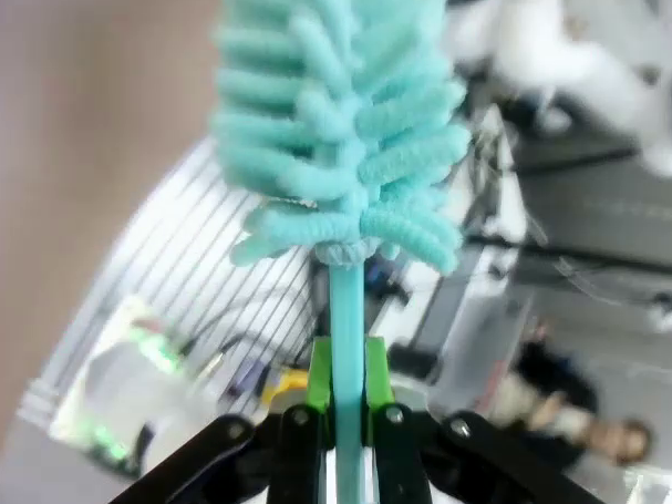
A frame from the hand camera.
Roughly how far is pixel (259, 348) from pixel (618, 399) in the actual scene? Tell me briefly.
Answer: 94 inches or so.
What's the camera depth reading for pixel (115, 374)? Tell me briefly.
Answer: 18 inches, roughly.
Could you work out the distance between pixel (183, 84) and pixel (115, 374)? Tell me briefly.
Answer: About 14 inches, straight-line.
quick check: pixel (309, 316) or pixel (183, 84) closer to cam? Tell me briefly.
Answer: Looks like pixel (183, 84).
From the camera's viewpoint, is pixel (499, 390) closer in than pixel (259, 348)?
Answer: No.
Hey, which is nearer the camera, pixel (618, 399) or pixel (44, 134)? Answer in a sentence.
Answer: Pretty sure it's pixel (44, 134).
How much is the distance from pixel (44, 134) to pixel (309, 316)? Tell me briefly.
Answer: Approximately 23 inches.
